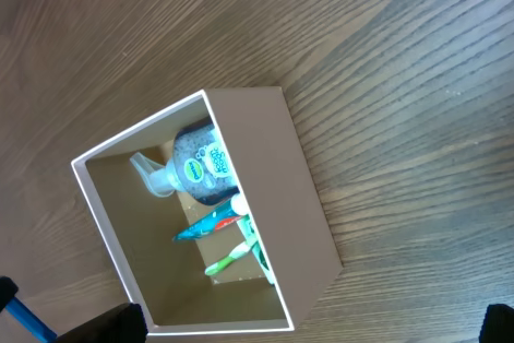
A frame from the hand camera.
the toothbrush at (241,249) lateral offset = 7.2 cm left.
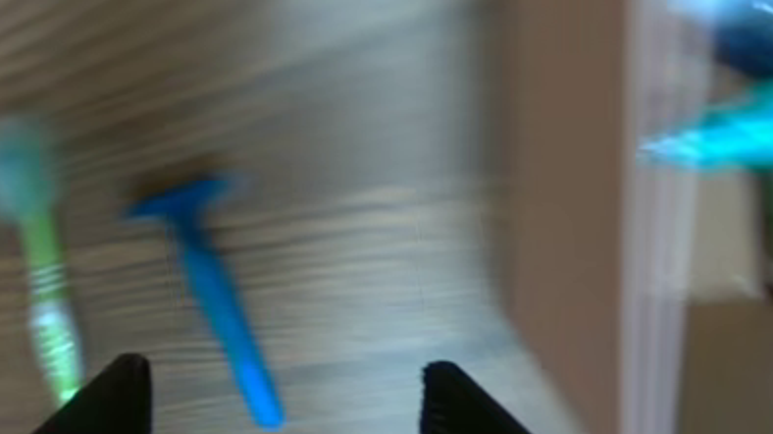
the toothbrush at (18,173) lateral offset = 10.1 cm left.
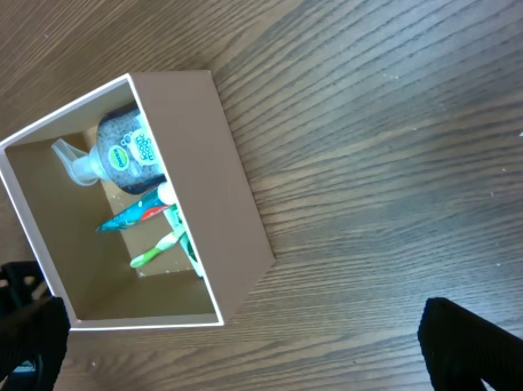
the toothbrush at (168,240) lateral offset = 7.3 cm left.
